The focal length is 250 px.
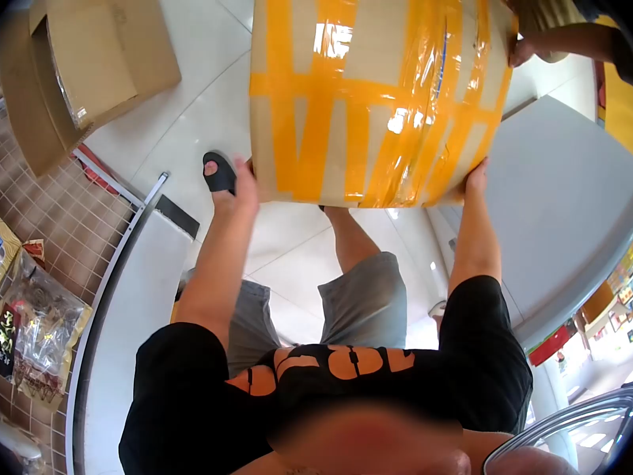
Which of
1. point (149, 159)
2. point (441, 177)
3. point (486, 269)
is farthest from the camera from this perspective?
point (149, 159)

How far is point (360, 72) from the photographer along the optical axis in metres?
0.354

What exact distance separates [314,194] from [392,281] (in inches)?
11.68

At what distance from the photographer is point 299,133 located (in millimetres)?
440

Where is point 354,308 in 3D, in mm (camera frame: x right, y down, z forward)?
(95, 180, 594)

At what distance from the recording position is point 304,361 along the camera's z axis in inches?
10.87

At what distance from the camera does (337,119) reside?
16.44 inches

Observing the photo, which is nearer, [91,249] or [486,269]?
[486,269]

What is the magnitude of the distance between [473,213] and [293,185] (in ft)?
1.329

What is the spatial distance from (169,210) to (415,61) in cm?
99.6

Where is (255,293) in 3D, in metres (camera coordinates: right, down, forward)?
(-0.169, 0.158, 0.659)

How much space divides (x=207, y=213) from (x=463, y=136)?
99.3cm

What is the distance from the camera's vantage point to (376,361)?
278 mm

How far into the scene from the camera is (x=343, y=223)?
85.1cm

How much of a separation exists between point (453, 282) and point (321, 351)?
0.255 metres

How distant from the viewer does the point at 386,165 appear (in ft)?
1.644

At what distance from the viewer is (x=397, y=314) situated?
562 millimetres

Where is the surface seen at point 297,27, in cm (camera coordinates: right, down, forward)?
(-2.7, -35.2, 29.8)

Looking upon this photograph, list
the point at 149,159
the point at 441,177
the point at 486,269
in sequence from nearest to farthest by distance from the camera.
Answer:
the point at 486,269 < the point at 441,177 < the point at 149,159

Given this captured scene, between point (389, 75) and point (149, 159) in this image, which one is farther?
point (149, 159)

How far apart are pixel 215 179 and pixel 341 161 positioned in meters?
0.531

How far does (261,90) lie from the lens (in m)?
0.379
